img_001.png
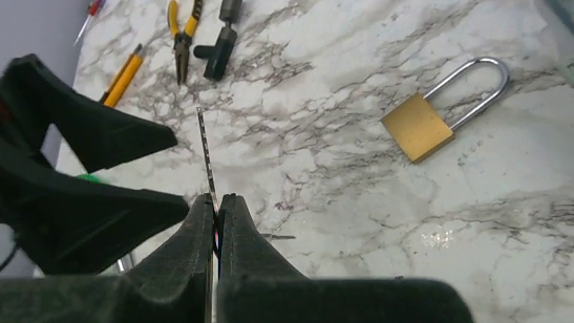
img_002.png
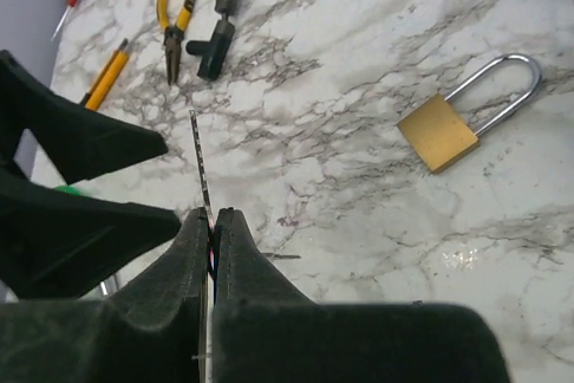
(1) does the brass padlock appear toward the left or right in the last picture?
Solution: Right
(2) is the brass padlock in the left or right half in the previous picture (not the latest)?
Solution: Right
